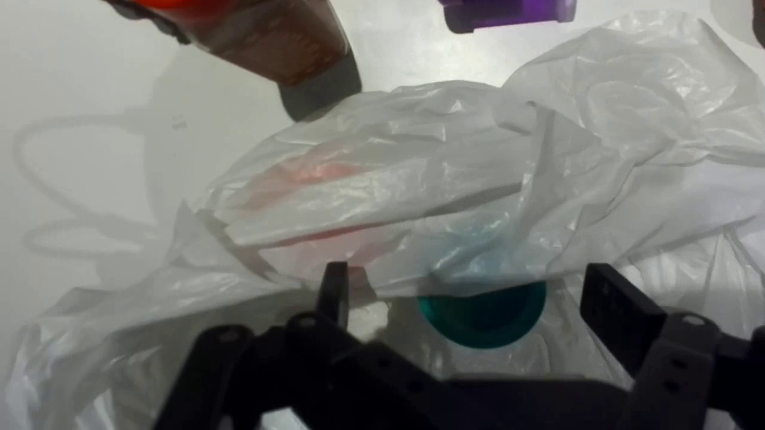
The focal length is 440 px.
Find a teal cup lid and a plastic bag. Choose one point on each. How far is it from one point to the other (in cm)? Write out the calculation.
Teal cup lid: pixel (487, 320), depth ≈ 17.6 cm
Plastic bag: pixel (466, 181), depth ≈ 15.1 cm
Difference across the image ≈ 5.6 cm
Depth difference = 17.6 - 15.1 = 2.5 cm
Distance = √(difference across the image² + depth difference²) = √(5.6² + 2.5²) = 6.1 cm
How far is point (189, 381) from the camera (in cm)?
9.2
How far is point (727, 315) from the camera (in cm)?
19.1
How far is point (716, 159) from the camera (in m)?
0.152
